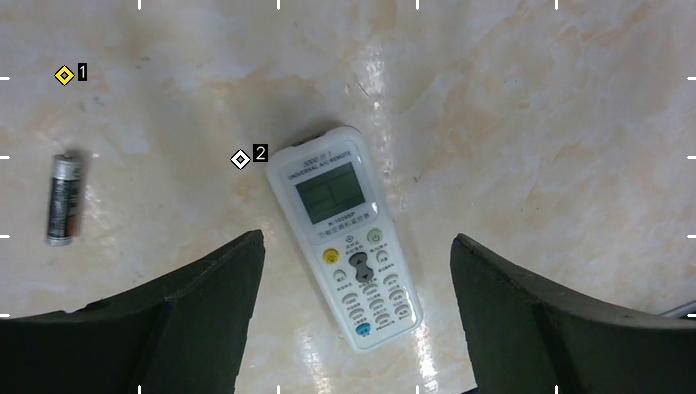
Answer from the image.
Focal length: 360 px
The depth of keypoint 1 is 0.150 m.
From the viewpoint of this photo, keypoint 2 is 0.179 m away.
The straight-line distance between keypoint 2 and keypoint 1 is 0.080 m.
